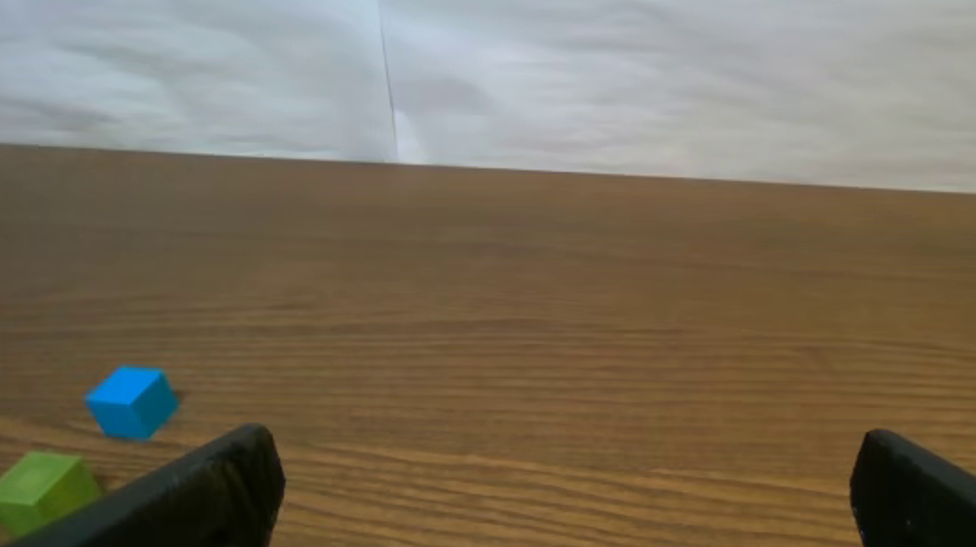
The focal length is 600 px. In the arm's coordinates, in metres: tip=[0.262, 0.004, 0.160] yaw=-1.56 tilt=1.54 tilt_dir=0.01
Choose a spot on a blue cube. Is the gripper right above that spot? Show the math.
Blue cube: pixel (130, 403)
Going straight down, the gripper lands: below the image
Offset right in the image ~ -0.225 m
Offset up in the image ~ 0.157 m
Image right, in the arm's axes = (cos(yaw), sin(yaw)) = (cos(-1.56), sin(-1.56)) = (0.011, -1.000)
Image up, in the arm's axes = (-sin(yaw), cos(yaw)) = (1.000, 0.011)
Move = offset right * image right + offset up * image up = -0.225 * (0.011, -1.000) + 0.157 * (1.000, 0.011) = (0.155, 0.227) m
Goal = tip + move = (0.262, 0.004) + (0.155, 0.227) = (0.417, 0.231) m
Length of the move = sqrt(0.155**2 + 0.227**2) = 0.275 m
Lined up (within 0.02 m)? 0.275 >= 0.02, so no
